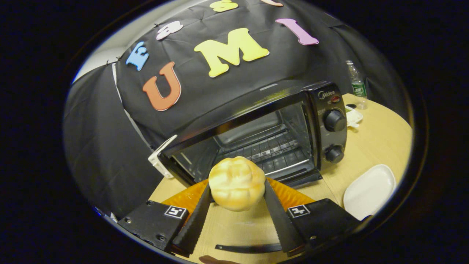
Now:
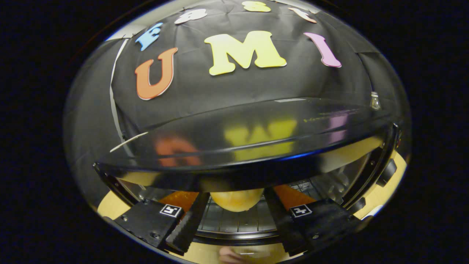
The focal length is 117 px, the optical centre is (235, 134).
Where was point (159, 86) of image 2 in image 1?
[172, 96]
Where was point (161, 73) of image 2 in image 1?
[168, 86]
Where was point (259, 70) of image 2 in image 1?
[249, 63]
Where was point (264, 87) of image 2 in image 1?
[257, 77]
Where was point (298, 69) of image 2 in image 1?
[281, 54]
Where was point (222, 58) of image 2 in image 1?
[215, 61]
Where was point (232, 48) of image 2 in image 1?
[220, 51]
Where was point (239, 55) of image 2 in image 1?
[228, 55]
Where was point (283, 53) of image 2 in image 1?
[263, 44]
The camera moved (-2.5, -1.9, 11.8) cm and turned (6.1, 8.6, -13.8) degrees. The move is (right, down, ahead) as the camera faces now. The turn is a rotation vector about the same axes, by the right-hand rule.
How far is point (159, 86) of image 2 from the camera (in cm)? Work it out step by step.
In image 1: (172, 96)
Lens distortion: too large to triangulate
Depth ≈ 42.6 cm
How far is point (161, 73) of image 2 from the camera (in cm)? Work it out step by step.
In image 1: (168, 86)
Lens distortion: too large to triangulate
Depth ≈ 41.3 cm
